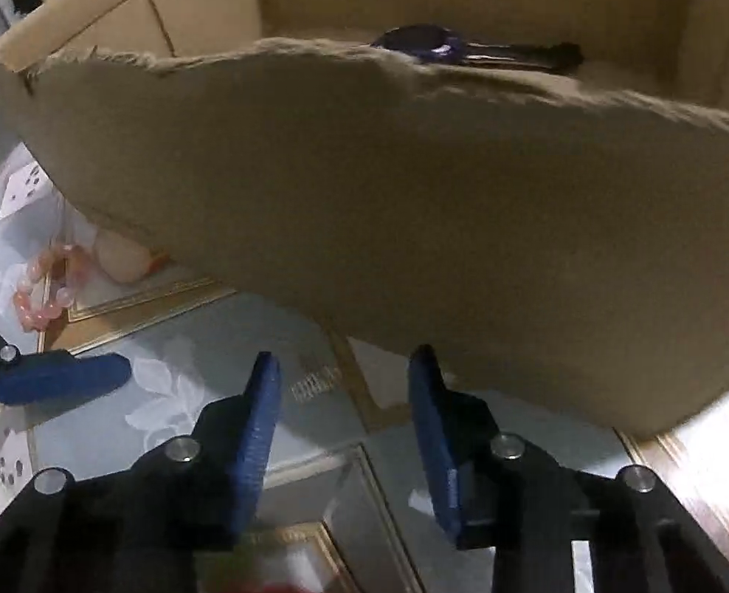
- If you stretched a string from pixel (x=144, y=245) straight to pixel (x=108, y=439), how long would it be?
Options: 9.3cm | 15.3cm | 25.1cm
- 9.3cm
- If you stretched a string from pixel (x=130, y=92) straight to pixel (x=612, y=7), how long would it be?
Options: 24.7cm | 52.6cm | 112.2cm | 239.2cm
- 24.7cm
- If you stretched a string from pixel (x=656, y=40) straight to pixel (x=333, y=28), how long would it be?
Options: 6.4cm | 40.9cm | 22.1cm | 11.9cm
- 22.1cm
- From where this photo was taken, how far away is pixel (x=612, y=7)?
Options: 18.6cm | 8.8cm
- 18.6cm
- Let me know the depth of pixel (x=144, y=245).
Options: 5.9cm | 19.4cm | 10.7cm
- 19.4cm
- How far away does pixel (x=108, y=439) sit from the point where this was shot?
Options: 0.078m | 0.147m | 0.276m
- 0.147m
